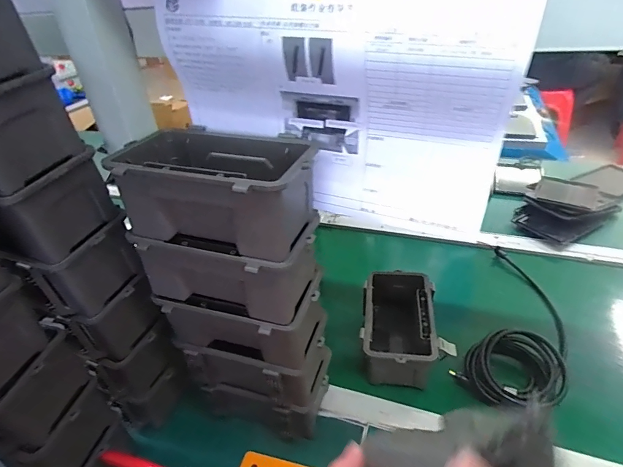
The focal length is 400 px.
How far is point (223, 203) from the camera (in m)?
0.34
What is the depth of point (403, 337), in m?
0.58
